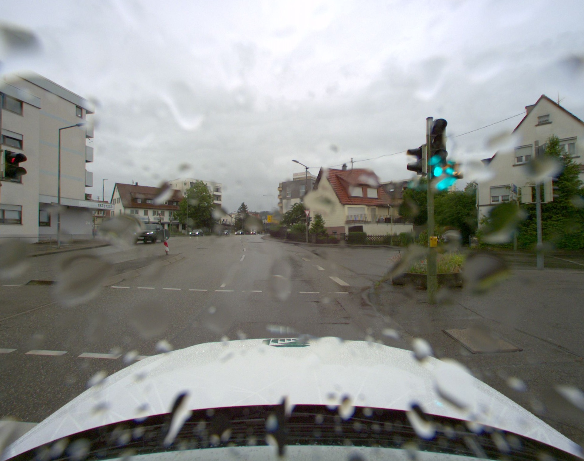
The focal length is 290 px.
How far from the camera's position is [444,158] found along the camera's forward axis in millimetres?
5370

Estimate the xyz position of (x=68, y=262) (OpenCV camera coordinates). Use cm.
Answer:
(-1020, 144, 1282)

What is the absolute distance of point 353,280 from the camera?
874cm

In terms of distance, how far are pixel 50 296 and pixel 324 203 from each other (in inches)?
1254

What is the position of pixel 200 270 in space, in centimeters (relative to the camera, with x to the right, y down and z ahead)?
(-337, 143, 1048)

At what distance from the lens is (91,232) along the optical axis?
1237 inches

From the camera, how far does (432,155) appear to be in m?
5.40

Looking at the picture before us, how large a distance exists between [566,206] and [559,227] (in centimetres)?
144

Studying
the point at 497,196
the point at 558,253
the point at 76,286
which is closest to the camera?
the point at 76,286

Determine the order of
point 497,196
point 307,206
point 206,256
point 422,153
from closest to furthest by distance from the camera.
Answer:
point 422,153 → point 206,256 → point 497,196 → point 307,206

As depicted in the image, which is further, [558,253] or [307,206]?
[307,206]

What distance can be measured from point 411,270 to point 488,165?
2179 centimetres

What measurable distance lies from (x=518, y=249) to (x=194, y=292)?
859 inches

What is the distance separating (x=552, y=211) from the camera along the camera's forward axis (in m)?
19.1

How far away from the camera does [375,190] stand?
35994 mm

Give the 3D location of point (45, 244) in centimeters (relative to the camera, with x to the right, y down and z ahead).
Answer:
(-2097, 116, 2383)

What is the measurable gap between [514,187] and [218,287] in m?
20.9

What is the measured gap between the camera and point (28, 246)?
21295 mm

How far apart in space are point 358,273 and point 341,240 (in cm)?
1915

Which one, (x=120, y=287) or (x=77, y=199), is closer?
(x=120, y=287)

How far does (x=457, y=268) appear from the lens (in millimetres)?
7311

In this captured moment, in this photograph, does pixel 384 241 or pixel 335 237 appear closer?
pixel 384 241

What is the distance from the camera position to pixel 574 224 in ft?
60.1
